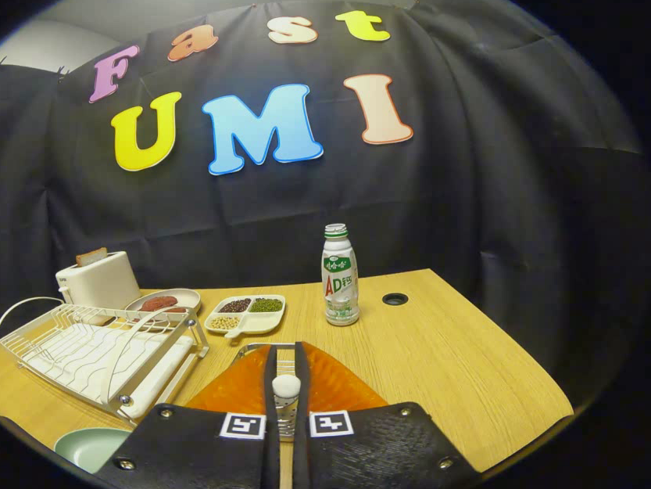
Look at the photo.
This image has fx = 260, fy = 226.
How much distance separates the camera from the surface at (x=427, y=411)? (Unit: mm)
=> 213
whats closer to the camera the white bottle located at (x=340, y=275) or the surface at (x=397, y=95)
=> white bottle located at (x=340, y=275)
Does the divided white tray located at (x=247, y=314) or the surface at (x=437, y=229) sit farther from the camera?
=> surface at (x=437, y=229)
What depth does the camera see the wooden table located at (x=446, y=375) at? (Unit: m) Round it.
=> 0.27
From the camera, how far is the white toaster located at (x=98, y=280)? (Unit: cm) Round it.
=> 41
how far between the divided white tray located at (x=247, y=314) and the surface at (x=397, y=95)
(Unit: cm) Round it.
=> 81
